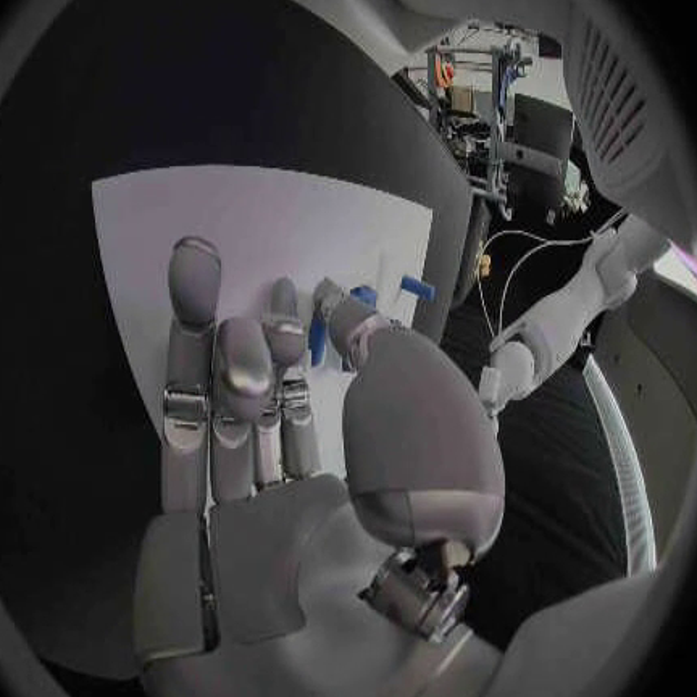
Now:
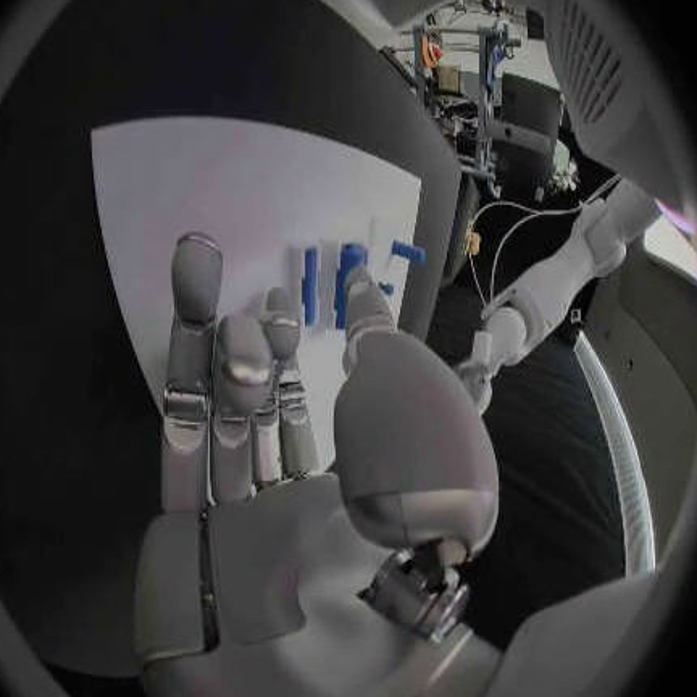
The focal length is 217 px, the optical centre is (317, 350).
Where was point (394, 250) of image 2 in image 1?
[403, 286]
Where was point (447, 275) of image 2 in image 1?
[457, 298]
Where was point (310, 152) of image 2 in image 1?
[319, 192]
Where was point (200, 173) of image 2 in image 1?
[205, 220]
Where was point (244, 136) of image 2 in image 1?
[250, 179]
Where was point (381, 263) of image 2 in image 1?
[390, 299]
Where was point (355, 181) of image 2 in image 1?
[365, 219]
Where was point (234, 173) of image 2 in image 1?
[240, 219]
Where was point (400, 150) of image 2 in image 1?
[412, 183]
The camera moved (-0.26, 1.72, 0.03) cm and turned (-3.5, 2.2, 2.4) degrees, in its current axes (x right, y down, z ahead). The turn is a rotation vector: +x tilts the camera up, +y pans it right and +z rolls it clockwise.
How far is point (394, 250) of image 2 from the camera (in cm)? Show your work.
In image 1: (403, 286)
Lens distortion: too large to triangulate
Depth by eye ≈ 25.8 cm
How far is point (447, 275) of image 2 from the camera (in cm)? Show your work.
In image 1: (457, 298)
Lens distortion: too large to triangulate
Depth by eye ≈ 131.3 cm
